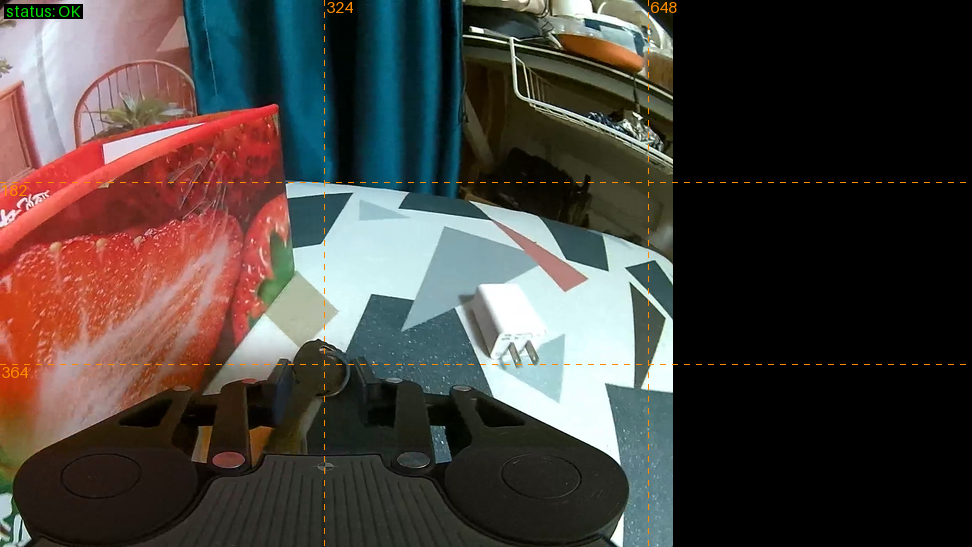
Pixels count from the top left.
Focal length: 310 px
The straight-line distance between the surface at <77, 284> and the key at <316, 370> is 0.131 metres.
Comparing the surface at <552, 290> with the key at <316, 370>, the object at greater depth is the surface at <552, 290>.
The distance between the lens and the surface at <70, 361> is 0.085 metres.
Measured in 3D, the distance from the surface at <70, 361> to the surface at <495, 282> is 0.285 metres.
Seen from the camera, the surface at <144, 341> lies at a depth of 0.121 metres.
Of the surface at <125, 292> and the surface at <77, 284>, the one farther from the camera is the surface at <125, 292>.
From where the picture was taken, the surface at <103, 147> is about 0.249 metres away.
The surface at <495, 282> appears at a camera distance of 0.238 metres.
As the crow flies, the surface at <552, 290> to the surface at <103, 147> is 0.463 metres.
